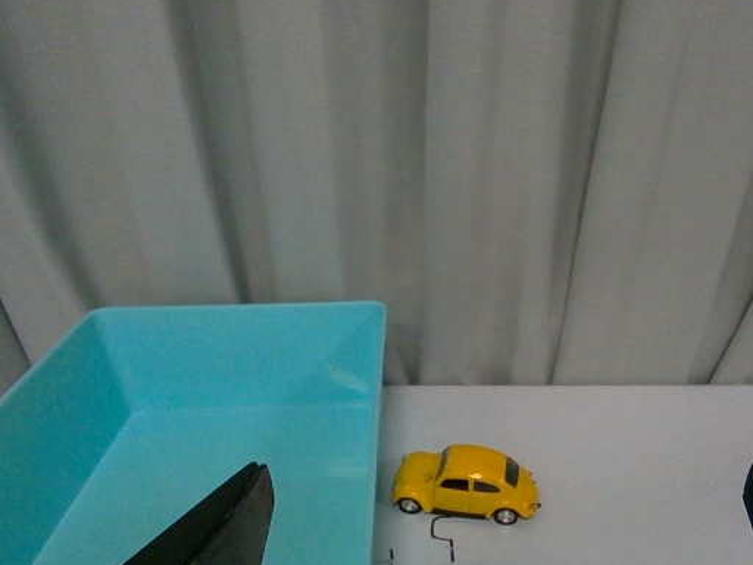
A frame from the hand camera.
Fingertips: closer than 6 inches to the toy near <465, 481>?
No.

